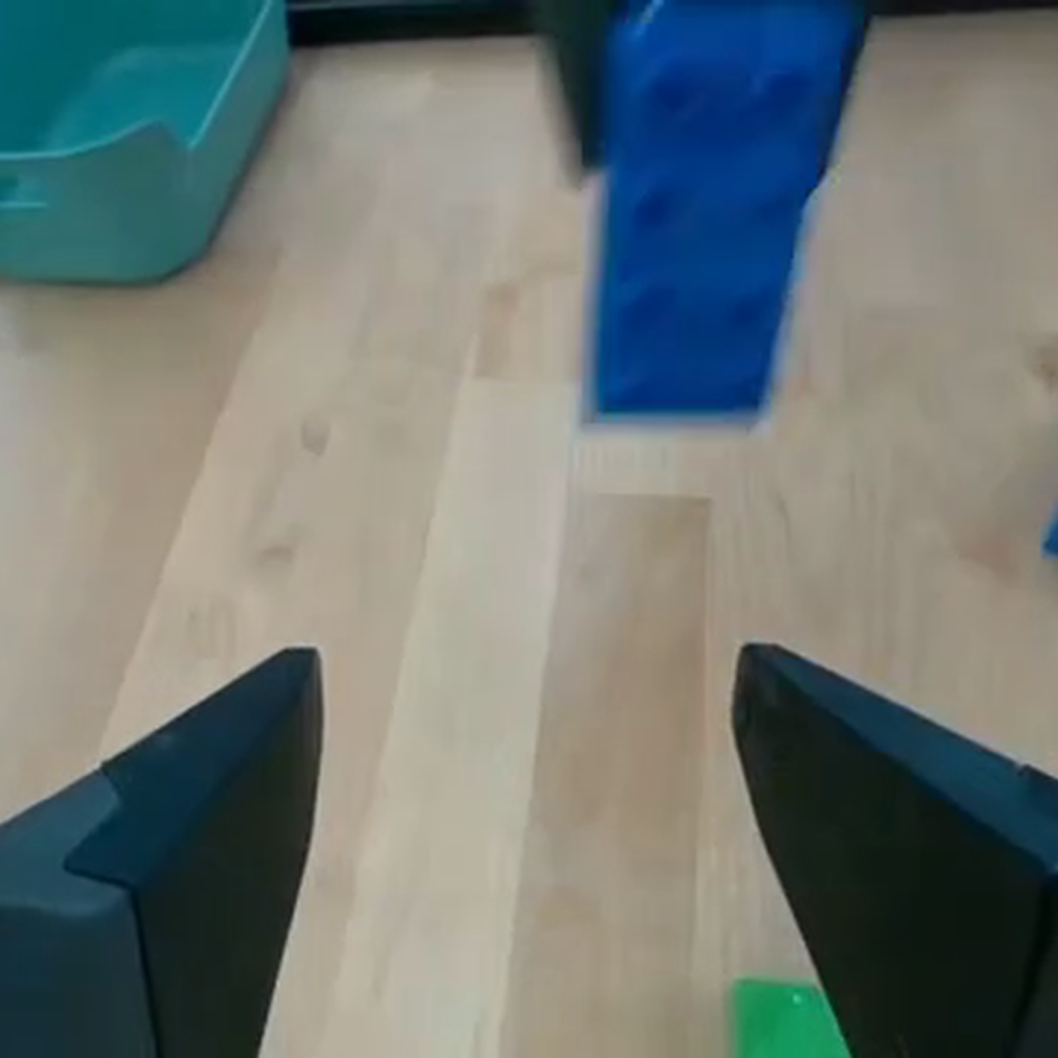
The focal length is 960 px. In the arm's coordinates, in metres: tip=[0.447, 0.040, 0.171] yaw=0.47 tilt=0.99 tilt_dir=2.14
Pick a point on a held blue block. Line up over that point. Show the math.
Held blue block: at (706, 207)
Spot straight below the gripper: (588, 1000)
Error right in the image ≈ 0.030 m
Error up in the image ≈ 0.074 m
Image right, in the arm's axes = (cos(yaw), sin(yaw)) = (cos(0.47), sin(0.47)) = (0.892, 0.453)
Image up, in the arm's axes = (-sin(yaw), cos(yaw)) = (-0.453, 0.892)
Move = error right * image right + error up * image up = 0.030 * (0.892, 0.453) + 0.074 * (-0.453, 0.892) = (-0.007, 0.080) m
Target = tip + move = (0.447, 0.040) + (-0.007, 0.080) = (0.440, 0.120) m
Length of the move = sqrt((-0.007)^2 + 0.080^2) = 0.080 m
Lined up to begin with (within 0.02 m)? 0.080 >= 0.02, so no
